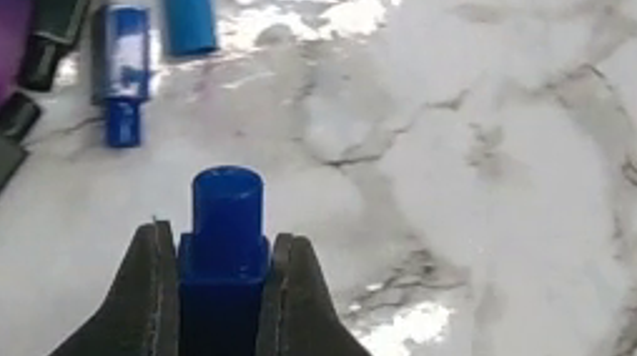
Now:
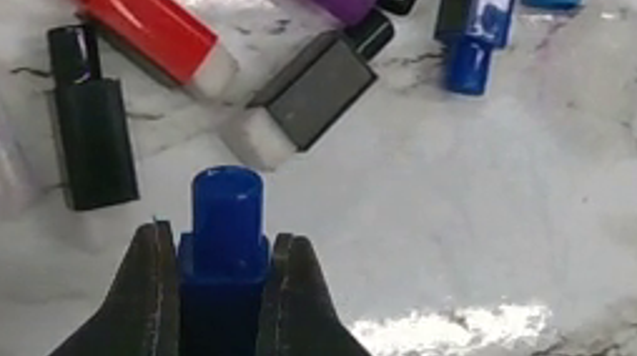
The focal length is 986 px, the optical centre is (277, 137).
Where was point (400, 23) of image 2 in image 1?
[46, 100]
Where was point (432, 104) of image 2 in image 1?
[102, 162]
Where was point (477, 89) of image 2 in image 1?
[134, 141]
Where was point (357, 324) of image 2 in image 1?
out of view
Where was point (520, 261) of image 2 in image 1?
hidden
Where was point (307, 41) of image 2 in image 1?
out of view
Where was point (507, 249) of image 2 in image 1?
hidden
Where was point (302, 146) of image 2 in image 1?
out of view
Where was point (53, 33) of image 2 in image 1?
out of view
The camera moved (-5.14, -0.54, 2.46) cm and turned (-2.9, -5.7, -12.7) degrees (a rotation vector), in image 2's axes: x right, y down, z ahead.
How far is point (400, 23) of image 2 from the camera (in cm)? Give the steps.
Match in image 1: (46, 100)
Lens distortion: small
With the camera's turn undone = (46, 100) rotated by (2.9, 5.7, 12.7) degrees = (165, 13)
Shift in x = 165 - 400 = -235 px
Pixels from centre = 165 - 277 = -112 px
Depth = (focal length * move right - pixels from centre * move ahead) / shift = (986 * (-5.14) - (-112) * 2.46) / (-235) = (-5068.04 - (-275.52)) / (-235) = -4792.52 / (-235) = 20.4 cm
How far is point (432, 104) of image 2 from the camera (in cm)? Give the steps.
Match in image 1: (102, 162)
Lens distortion: small
With the camera's turn undone = (102, 162) rotated by (2.9, 5.7, 12.7) degrees = (205, 85)
Shift in x = 205 - 432 = -227 px
Pixels from centre = 205 - 277 = -72 px
Depth = (focal length * move right - pixels from centre * move ahead) / shift = (986 * (-5.14) - (-72) * 2.46) / (-227) = (-5068.04 - (-177.12)) / (-227) = -4890.92 / (-227) = 21.5 cm
